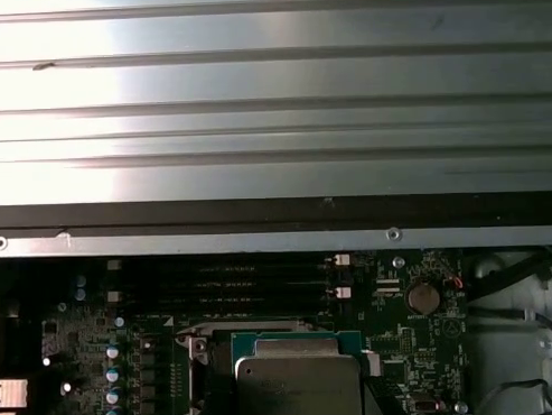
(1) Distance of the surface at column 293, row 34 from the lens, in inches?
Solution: 13.2 in
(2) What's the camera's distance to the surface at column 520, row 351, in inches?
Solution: 12.0 in
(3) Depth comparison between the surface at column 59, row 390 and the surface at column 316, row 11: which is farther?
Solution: the surface at column 316, row 11
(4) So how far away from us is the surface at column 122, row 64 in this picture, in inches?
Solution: 13.1 in
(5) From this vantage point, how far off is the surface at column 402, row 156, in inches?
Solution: 12.7 in
